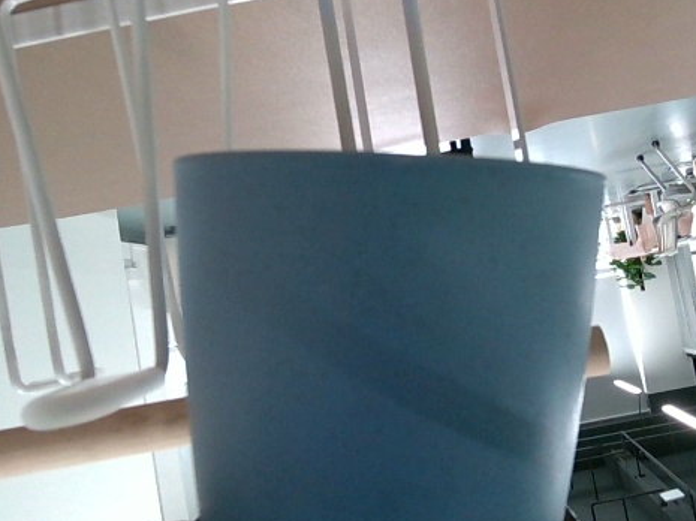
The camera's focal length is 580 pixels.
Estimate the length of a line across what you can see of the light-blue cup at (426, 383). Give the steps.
True span ≈ 6.4 cm
Edge pixels: (189, 383), (581, 383)
Span in the image = 581 − 189 = 392 px
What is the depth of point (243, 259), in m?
0.080
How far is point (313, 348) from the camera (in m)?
0.079
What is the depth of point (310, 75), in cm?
35.1
